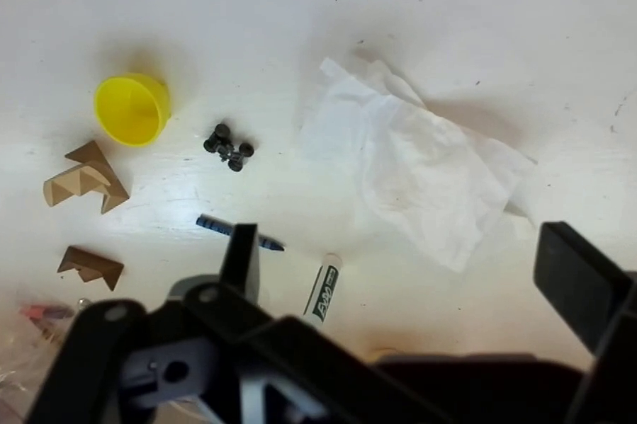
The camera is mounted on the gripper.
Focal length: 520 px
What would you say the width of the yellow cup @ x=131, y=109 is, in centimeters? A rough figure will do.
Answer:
About 6cm
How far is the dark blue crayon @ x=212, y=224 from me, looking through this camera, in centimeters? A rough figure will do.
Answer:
About 50cm
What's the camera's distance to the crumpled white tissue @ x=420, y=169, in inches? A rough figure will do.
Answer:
About 17in
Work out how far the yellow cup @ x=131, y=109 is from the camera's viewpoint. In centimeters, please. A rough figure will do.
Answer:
About 43cm
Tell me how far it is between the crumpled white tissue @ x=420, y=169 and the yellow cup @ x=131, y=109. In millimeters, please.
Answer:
About 242mm
